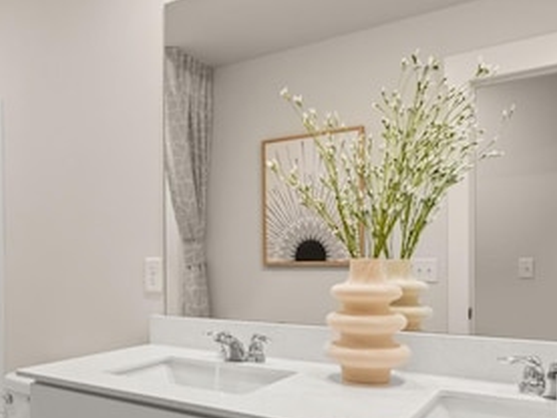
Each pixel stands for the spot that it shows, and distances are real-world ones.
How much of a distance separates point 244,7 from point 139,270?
919 millimetres

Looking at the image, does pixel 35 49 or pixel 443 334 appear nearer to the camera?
pixel 443 334

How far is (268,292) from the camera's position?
170 cm

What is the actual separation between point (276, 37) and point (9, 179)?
4.30 ft

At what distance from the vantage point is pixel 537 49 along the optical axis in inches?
57.7

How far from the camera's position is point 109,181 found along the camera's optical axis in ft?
6.68

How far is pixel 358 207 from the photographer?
151 centimetres

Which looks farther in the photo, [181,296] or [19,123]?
[19,123]

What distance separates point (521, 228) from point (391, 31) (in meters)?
0.60

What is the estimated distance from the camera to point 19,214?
2.24m

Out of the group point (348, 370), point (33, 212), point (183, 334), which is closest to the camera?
point (348, 370)

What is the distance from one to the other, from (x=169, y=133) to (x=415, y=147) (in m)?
0.82

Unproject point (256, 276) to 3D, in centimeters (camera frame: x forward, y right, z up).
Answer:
(173, -8, -21)

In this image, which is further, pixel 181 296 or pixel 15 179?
pixel 15 179

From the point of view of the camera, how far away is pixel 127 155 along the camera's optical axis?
6.57 feet

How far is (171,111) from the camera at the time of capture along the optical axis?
1902mm

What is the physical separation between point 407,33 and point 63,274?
146cm

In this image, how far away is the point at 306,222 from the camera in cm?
167

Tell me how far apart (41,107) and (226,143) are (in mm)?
934

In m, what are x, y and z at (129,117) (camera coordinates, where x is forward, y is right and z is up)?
(2.00, -0.54, 0.33)

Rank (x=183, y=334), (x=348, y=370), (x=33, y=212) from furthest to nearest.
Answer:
(x=33, y=212) > (x=183, y=334) > (x=348, y=370)

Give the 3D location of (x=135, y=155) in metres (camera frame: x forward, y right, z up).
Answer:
(1.98, -0.52, 0.19)

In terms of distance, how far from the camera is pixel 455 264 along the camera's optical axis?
4.90 ft
